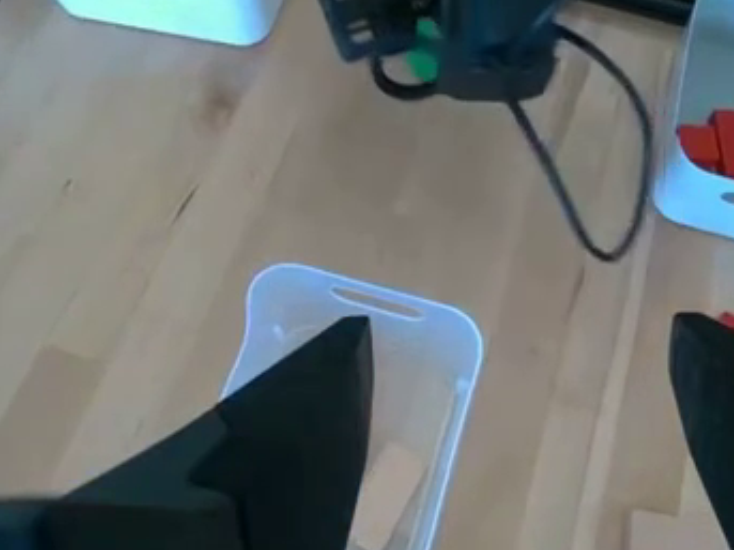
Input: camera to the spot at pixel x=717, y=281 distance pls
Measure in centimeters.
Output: 47.5 cm
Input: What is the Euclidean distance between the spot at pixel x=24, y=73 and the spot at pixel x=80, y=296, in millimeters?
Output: 205 mm
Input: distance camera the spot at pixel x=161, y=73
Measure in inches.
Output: 22.5 in
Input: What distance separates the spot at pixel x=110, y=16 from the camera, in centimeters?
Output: 58.1 cm
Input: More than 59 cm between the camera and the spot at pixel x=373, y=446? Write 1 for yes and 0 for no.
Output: 0
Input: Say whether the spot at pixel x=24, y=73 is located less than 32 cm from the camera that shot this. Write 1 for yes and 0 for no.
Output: 0
